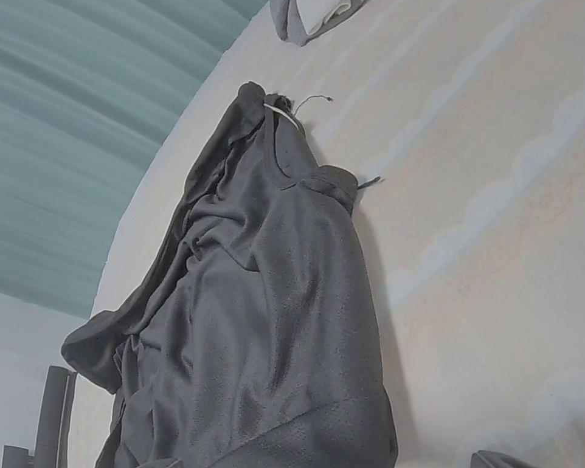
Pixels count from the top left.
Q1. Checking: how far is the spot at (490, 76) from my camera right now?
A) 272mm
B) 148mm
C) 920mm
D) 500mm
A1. B) 148mm

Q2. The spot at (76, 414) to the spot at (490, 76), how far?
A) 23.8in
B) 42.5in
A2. B) 42.5in

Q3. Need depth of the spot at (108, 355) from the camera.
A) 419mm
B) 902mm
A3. A) 419mm

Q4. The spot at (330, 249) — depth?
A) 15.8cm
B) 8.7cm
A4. A) 15.8cm

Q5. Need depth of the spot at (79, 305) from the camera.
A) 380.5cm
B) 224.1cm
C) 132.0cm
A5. B) 224.1cm

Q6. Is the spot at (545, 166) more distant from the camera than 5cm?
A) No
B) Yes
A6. B) Yes

